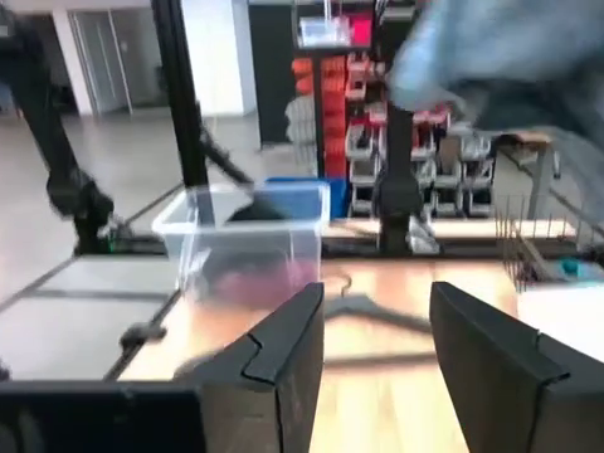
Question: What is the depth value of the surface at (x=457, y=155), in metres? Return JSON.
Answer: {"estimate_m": 2.660}

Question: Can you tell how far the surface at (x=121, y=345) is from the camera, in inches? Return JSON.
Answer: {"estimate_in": 24.1}

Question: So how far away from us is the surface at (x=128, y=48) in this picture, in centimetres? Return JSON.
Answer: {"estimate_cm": 574.0}

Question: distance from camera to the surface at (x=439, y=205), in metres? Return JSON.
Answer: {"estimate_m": 2.744}

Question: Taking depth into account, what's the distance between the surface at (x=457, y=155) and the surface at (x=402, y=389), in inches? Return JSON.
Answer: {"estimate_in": 97.3}

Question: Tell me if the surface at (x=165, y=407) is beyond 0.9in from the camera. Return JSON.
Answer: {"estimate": true}

